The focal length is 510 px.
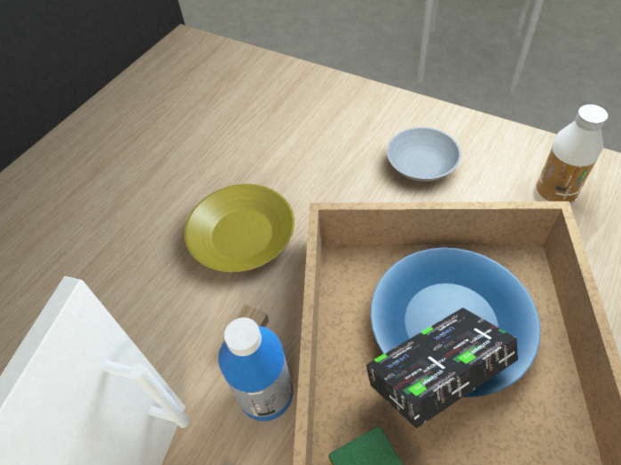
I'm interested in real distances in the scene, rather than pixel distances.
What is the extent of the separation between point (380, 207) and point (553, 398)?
0.895ft

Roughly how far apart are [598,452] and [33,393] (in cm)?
49.8

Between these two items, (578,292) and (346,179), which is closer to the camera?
(578,292)

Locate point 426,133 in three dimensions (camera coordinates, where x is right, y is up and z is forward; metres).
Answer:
(0.169, 0.145, 0.747)

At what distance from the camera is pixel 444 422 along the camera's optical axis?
52.3 centimetres

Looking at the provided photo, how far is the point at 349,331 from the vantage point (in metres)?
0.590

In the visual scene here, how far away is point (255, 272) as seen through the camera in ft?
2.135

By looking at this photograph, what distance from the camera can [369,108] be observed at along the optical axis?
0.822 meters

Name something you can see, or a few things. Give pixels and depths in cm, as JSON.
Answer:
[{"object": "bottle", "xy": [255, 369], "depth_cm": 45.1}, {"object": "plate", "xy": [239, 228], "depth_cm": 69.0}, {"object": "box", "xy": [441, 365], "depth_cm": 49.1}]

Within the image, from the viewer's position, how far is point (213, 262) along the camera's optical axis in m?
0.643

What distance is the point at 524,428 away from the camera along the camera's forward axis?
0.514 metres

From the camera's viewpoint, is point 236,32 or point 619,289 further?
point 236,32

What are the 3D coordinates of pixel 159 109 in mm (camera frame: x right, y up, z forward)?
(-252, 205, 856)

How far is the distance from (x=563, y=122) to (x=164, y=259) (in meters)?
1.822

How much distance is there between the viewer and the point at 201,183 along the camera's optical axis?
2.455 ft

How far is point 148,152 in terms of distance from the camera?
2.609ft

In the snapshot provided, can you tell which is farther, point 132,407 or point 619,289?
point 619,289

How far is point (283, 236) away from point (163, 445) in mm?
278
